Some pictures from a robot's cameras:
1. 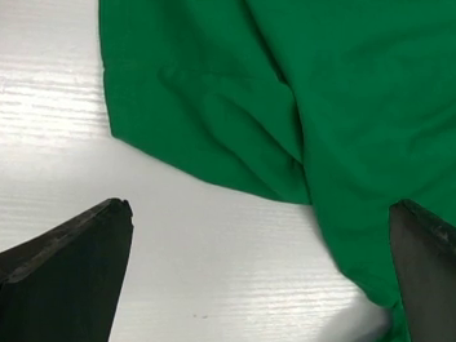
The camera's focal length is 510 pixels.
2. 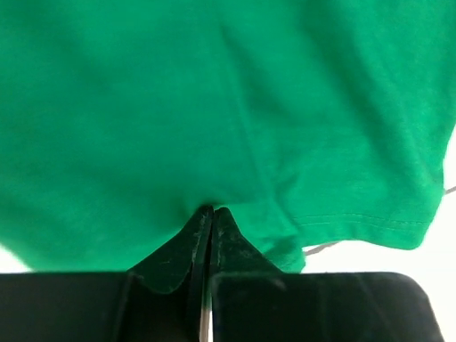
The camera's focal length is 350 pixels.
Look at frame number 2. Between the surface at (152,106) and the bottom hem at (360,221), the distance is 12 centimetres.
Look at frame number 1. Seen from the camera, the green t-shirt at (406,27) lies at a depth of 36 centimetres.
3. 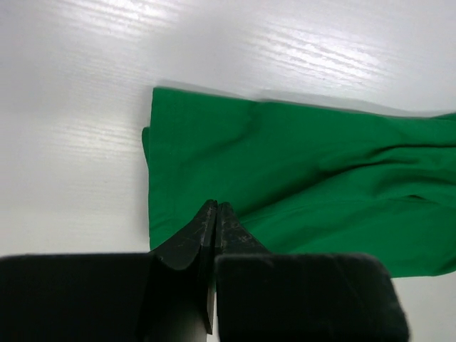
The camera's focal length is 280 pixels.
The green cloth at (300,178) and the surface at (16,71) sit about 21 centimetres from each other.
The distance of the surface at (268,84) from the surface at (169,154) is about 9 centimetres.
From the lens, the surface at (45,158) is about 20 centimetres away.
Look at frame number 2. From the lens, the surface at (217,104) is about 12 centimetres away.
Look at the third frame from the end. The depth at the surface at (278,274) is 36 centimetres.
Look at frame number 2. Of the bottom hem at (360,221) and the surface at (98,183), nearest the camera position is the surface at (98,183).
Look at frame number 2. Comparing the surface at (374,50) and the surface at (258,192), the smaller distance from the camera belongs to the surface at (374,50).
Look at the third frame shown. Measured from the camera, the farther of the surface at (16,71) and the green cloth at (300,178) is the green cloth at (300,178).
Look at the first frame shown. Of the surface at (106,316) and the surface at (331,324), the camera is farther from the surface at (331,324).
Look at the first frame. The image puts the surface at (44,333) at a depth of 10 centimetres.
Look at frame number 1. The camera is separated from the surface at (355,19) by 35 centimetres.
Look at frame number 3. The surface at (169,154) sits 19 centimetres from the camera.
